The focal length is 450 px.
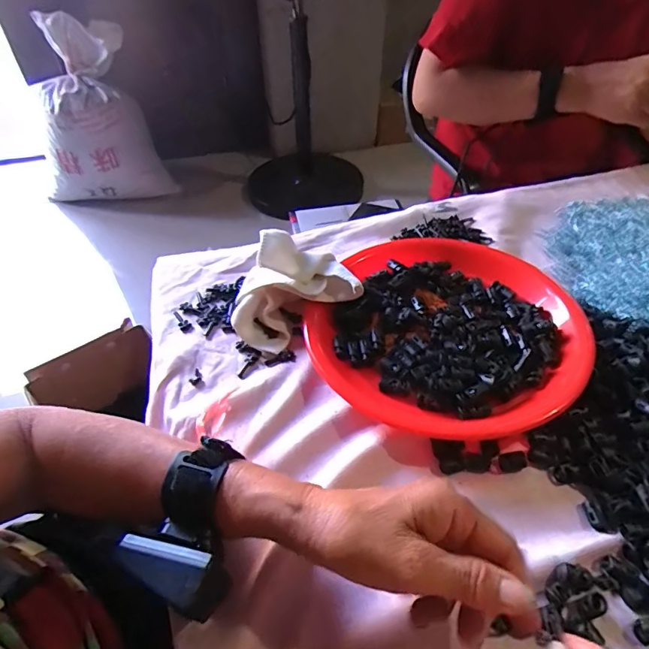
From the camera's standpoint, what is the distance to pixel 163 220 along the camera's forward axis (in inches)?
58.64

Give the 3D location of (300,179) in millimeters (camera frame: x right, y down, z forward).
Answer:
(-80, -476, 1488)

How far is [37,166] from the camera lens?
147.0 centimetres

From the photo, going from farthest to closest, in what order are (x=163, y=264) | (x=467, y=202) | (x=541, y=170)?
1. (x=541, y=170)
2. (x=467, y=202)
3. (x=163, y=264)

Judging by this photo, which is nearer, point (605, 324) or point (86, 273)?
point (605, 324)

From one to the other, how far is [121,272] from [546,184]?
136.2cm

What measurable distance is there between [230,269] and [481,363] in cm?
29.3

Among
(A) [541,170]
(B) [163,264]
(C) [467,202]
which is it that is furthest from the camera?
(A) [541,170]

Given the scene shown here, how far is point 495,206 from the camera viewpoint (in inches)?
22.73

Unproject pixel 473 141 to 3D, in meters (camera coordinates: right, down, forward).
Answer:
(0.245, -0.301, 0.743)

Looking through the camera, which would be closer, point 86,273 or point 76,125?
point 76,125

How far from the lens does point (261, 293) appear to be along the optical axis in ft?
1.47

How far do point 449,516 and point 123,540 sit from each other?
20.2 centimetres

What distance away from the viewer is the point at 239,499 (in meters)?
0.27

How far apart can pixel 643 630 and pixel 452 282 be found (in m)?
0.32

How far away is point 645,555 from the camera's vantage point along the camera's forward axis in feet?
0.99

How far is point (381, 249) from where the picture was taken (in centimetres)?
51.4

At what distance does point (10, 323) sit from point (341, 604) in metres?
1.79

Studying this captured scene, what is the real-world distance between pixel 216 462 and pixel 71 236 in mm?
1515

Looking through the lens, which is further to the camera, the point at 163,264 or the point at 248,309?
the point at 163,264

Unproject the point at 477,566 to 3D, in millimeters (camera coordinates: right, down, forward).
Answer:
(81, 129, 241)

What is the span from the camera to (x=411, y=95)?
29.51 inches

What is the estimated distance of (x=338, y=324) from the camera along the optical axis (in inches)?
18.07
